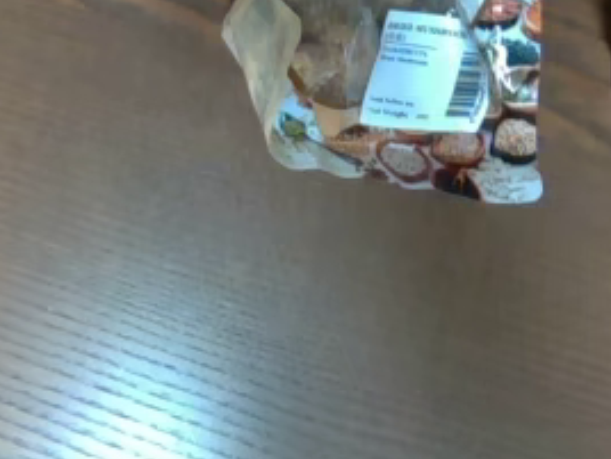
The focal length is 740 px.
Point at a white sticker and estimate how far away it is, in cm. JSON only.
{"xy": [429, 76], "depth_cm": 25.9}
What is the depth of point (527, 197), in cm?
27.7
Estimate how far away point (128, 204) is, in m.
0.294
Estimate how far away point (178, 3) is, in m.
0.287
